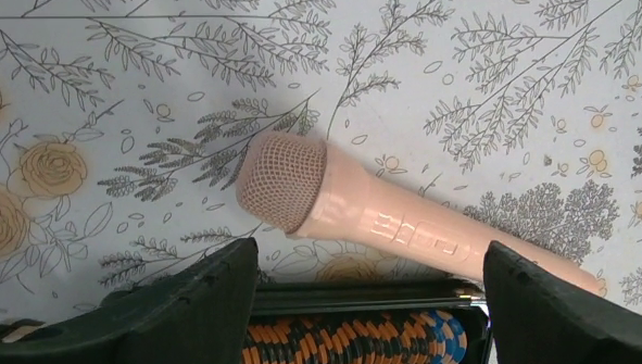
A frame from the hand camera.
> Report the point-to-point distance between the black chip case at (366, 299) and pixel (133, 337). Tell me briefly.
Around 179mm.
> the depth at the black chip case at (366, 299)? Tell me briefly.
Somewhere near 243mm.
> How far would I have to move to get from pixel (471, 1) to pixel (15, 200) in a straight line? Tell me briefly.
Looks like 246mm.
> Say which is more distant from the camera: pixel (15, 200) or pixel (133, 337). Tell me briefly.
It would be pixel (15, 200).
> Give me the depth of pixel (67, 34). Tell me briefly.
Estimated at 217mm.
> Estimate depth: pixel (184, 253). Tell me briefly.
Maybe 253mm.
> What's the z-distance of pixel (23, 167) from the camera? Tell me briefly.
Its depth is about 229mm.
